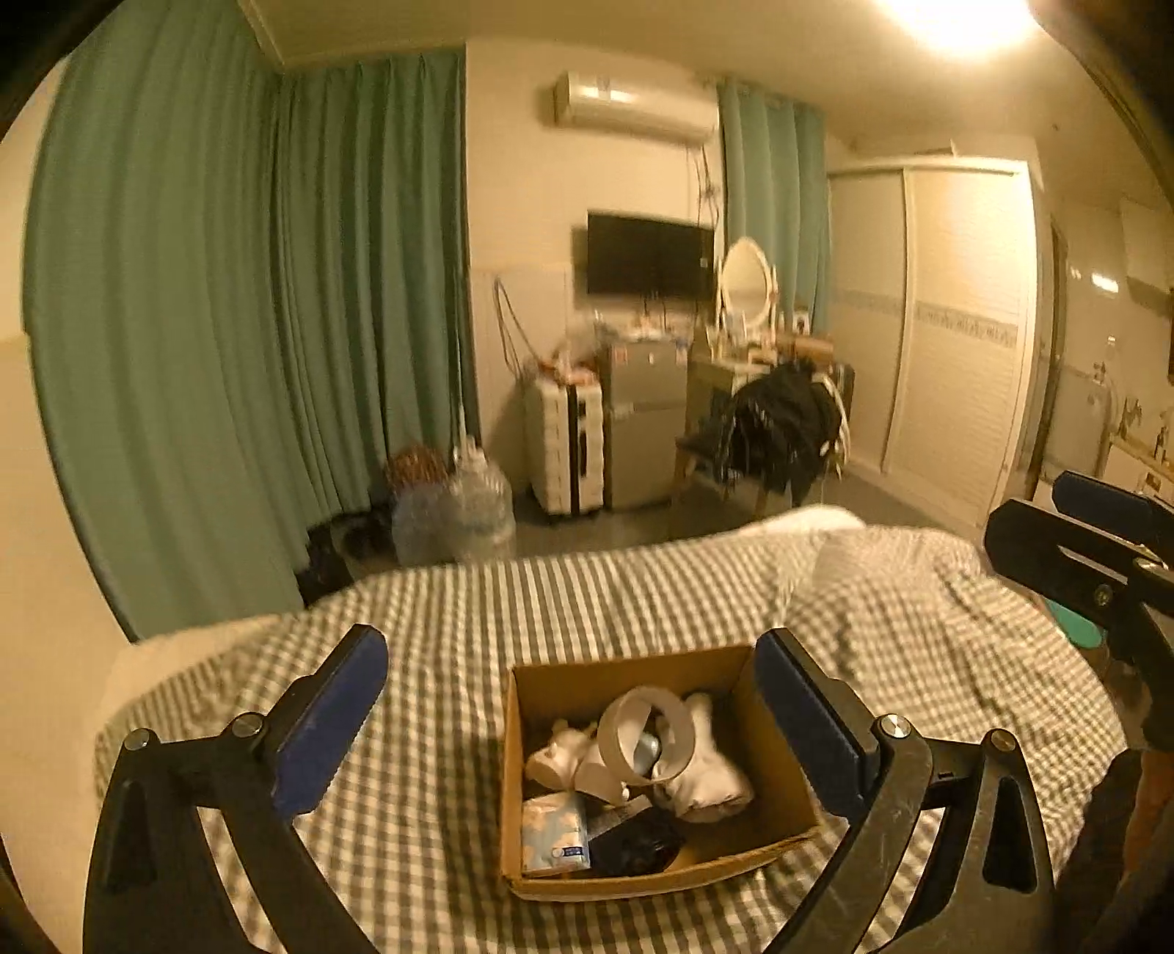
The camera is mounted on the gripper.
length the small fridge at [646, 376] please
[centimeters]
75.1 cm, roughly.

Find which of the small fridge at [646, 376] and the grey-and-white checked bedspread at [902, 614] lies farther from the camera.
My answer is the small fridge.

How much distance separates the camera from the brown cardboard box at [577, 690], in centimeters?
Close to 35.2 cm.

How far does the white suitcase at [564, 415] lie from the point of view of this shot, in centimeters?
Its depth is about 180.1 cm.

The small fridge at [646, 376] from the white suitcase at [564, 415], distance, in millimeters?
Just about 410 mm.

